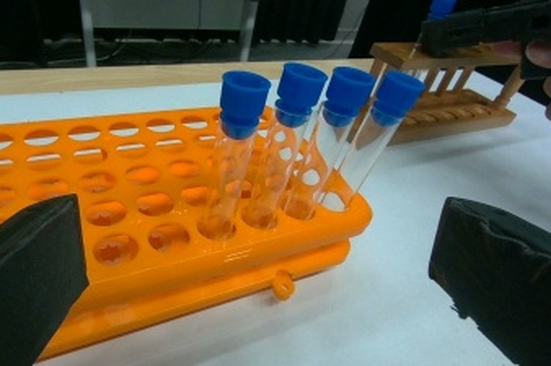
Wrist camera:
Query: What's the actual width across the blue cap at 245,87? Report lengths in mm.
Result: About 14 mm across.
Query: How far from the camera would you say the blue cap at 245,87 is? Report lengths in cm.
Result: Roughly 12.0 cm from the viewpoint.
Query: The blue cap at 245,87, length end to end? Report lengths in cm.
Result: That's around 2.3 cm.
